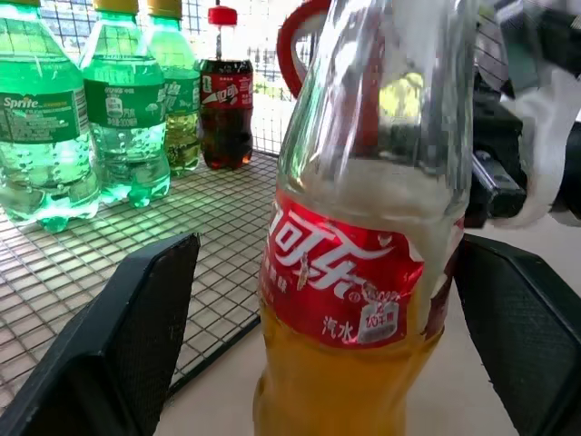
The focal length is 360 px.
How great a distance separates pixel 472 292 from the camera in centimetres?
8.8

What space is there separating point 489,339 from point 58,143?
0.26m

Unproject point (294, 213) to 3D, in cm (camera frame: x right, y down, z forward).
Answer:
(0.1, -0.1, 8.4)

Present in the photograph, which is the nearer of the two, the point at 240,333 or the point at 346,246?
the point at 346,246

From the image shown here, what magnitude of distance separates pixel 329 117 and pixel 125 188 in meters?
0.26

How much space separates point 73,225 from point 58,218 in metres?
0.01

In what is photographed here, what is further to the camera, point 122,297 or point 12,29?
point 12,29

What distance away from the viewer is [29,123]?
0.704 ft

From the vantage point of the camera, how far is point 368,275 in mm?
78

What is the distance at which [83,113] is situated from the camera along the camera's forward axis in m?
0.24

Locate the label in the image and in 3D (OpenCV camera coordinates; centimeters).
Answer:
(349, 277), at (1.3, 1.3, 7.9)

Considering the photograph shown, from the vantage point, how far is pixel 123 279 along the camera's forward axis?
68mm

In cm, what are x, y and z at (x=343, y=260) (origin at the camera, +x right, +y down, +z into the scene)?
(1.2, 0.9, 7.9)

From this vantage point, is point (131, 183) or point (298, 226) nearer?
point (298, 226)

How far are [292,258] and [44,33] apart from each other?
238 mm

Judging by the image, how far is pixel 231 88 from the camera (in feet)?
1.17

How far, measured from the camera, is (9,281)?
0.651 ft

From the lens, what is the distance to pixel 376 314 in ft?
0.27
